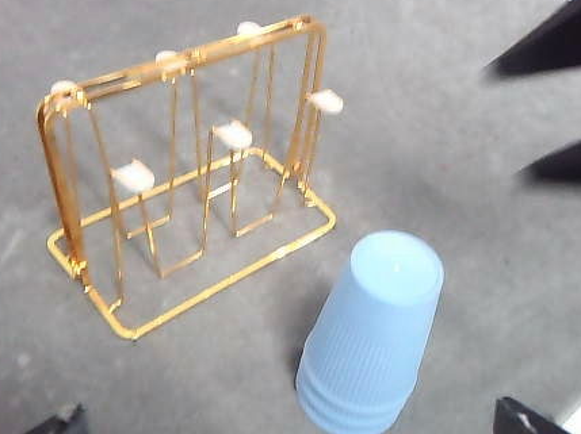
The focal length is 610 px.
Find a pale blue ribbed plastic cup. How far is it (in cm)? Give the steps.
Location: (366, 342)
Edge pixels: (318, 319), (424, 349)
Span in pixels = sqrt((424 - 318)**2 + (349 - 319)**2) = 110 px
Actual span ~ 7.2 cm
Depth = focal length * actual span / span in pixels = 610 * 7.2 / 110 = 39.9 cm
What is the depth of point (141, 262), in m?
0.531
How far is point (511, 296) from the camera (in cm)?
56.0
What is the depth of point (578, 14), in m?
0.261
